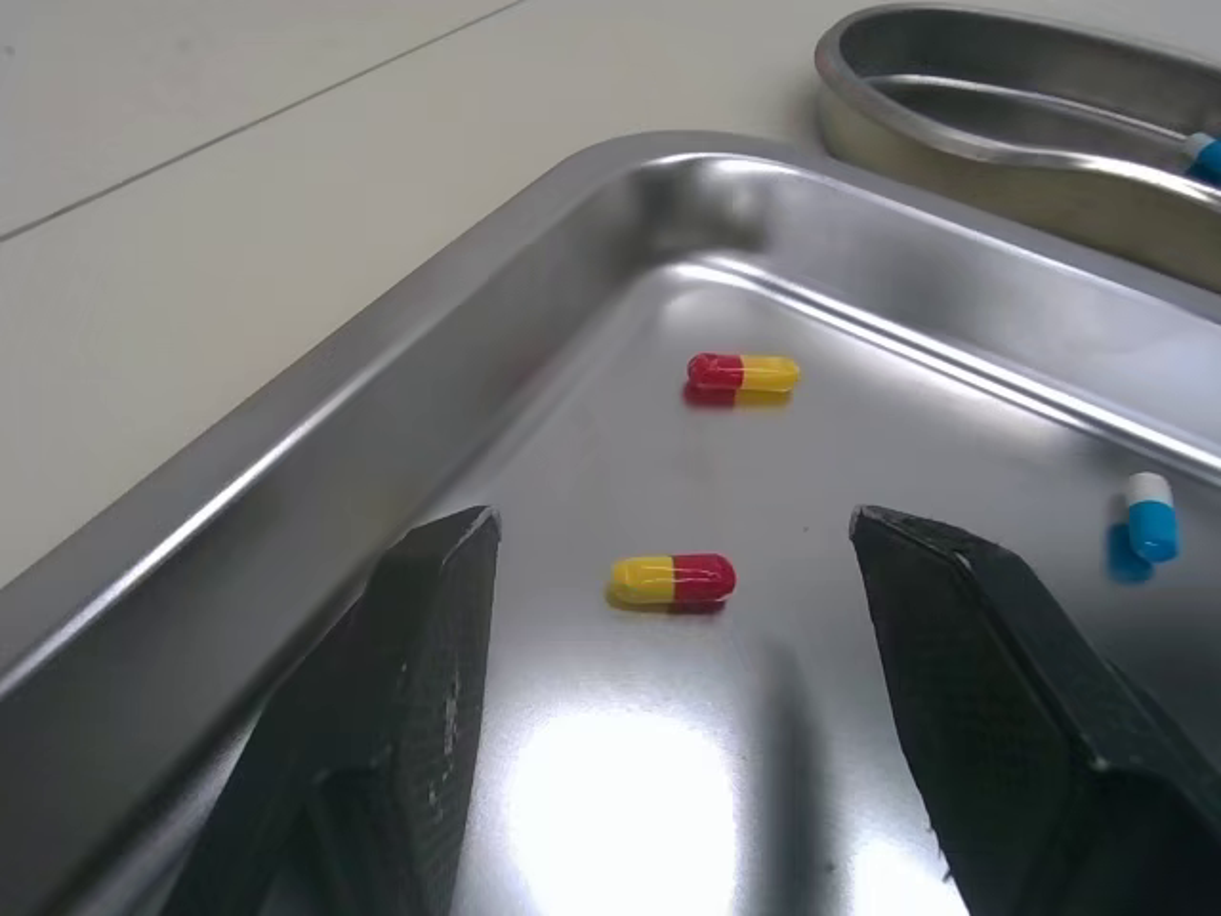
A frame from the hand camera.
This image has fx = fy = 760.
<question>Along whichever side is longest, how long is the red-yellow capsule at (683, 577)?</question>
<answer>19 mm</answer>
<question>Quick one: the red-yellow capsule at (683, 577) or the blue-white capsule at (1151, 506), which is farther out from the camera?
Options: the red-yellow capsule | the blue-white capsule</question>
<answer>the blue-white capsule</answer>
